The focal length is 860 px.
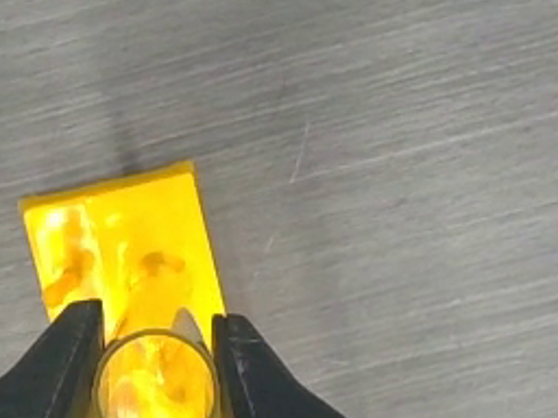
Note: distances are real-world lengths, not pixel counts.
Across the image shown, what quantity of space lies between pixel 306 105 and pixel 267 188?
4.0 centimetres

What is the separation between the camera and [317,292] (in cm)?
38.8

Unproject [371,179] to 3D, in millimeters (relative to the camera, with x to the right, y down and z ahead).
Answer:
(40, -13, 389)

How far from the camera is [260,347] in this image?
12.2 cm

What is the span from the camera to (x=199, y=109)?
378 millimetres

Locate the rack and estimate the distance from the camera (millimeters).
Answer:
(120, 238), 357 millimeters

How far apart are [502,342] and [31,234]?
0.710 ft

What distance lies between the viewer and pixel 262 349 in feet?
0.40

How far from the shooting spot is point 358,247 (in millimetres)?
390

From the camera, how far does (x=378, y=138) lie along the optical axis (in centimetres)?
38.9

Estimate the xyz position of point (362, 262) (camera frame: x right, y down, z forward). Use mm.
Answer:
(37, 24, 390)

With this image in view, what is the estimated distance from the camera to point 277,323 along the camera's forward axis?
38.7 centimetres

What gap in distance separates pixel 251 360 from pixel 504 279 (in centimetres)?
30.2

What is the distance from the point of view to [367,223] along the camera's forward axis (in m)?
0.39

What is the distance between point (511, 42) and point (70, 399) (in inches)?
13.13
